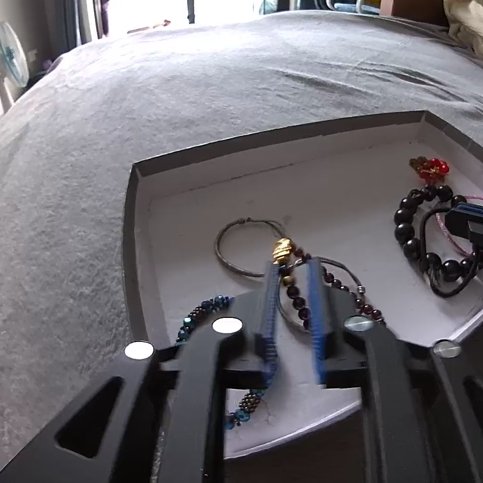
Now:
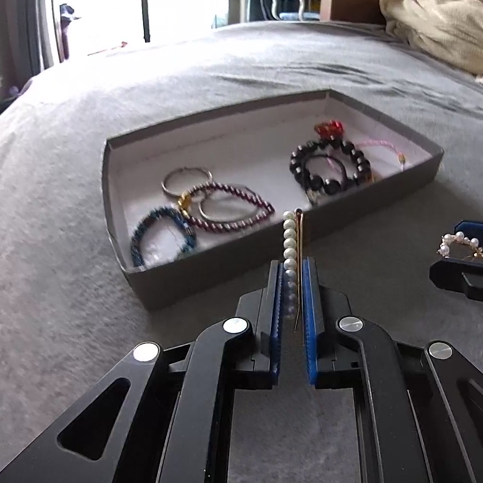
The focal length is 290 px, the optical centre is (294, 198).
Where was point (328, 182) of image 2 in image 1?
[446, 263]
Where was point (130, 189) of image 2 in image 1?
[166, 243]
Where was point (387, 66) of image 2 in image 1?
[457, 76]
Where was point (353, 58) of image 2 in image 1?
[423, 63]
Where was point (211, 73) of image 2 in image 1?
[269, 67]
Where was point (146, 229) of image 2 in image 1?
[194, 327]
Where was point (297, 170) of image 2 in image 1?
[409, 241]
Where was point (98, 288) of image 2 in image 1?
hidden
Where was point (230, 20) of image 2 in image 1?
[279, 6]
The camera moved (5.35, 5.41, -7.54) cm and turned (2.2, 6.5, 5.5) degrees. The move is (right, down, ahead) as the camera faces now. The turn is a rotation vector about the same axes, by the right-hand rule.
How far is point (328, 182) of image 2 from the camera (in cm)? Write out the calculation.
Match in image 1: (446, 263)
Lens distortion: too large to triangulate
Depth by eye ≈ 24.9 cm
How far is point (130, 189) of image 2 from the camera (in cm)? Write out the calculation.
Match in image 1: (166, 243)
Lens distortion: too large to triangulate
Depth by eye ≈ 23.9 cm
